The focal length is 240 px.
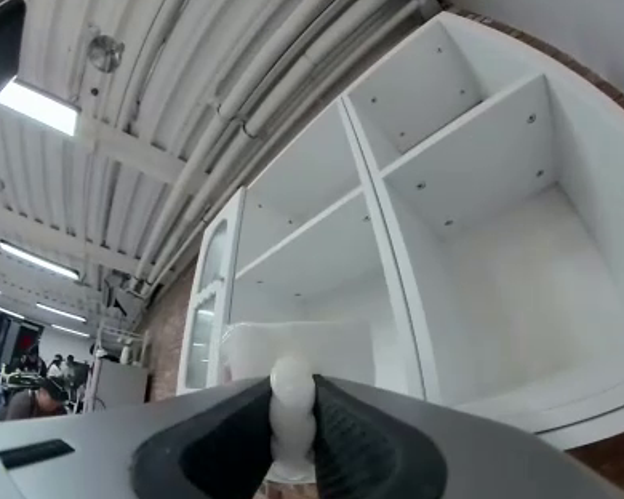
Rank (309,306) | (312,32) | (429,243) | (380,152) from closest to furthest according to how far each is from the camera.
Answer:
(429,243), (380,152), (309,306), (312,32)

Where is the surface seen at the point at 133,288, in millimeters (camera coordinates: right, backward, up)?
(-2456, -2809, -536)

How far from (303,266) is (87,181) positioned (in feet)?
8.39

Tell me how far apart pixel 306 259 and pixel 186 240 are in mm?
1890

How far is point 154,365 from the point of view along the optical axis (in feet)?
7.09

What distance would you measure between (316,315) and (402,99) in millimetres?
599

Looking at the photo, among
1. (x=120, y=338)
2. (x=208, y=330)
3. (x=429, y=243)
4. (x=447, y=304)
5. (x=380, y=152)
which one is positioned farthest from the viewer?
(x=120, y=338)

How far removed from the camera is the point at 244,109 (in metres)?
1.20

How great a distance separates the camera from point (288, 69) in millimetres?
1106

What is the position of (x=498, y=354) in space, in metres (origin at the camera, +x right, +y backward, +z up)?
(0.310, -0.328, -0.169)

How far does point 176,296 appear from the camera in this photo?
2.31 metres

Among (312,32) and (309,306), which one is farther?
(312,32)

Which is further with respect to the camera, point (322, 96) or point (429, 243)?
point (322, 96)

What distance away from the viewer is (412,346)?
225 millimetres

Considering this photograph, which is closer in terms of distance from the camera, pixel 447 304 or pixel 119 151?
pixel 447 304

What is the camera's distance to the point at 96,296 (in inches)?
136.15

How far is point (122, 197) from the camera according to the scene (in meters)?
2.02

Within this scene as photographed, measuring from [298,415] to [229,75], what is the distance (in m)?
1.76

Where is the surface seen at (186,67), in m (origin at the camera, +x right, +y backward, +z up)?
(-0.772, -1.205, 1.163)

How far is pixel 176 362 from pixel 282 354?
6.766ft

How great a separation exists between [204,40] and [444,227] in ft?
5.33

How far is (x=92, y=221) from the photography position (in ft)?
7.27

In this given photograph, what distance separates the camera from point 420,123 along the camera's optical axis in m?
0.56
